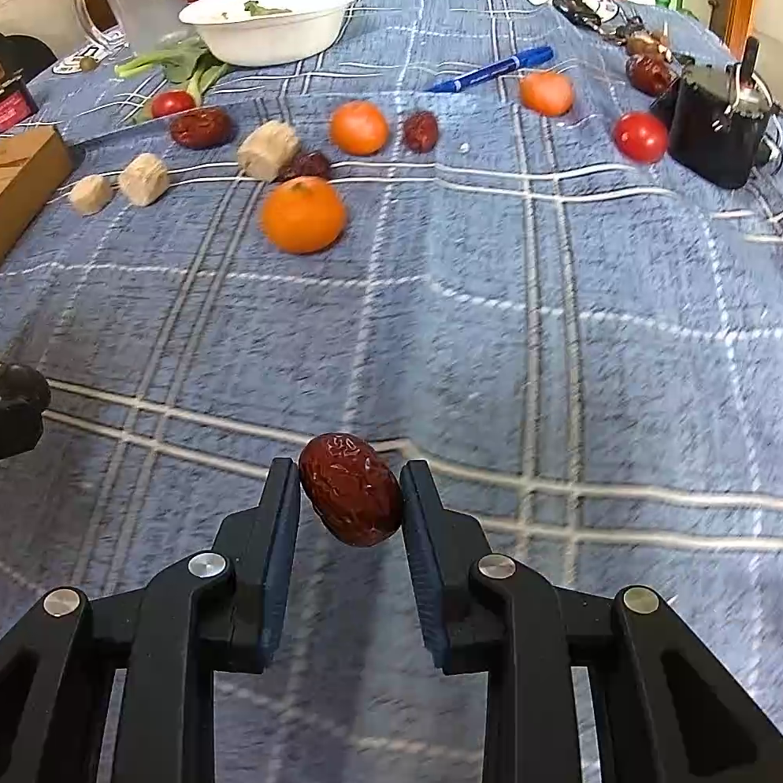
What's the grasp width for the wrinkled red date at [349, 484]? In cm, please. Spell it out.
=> two centimetres
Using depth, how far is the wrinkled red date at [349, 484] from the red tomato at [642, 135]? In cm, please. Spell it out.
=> twenty-three centimetres
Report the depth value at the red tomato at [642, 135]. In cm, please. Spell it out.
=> twenty centimetres
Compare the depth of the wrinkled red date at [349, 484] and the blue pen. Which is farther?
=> the blue pen
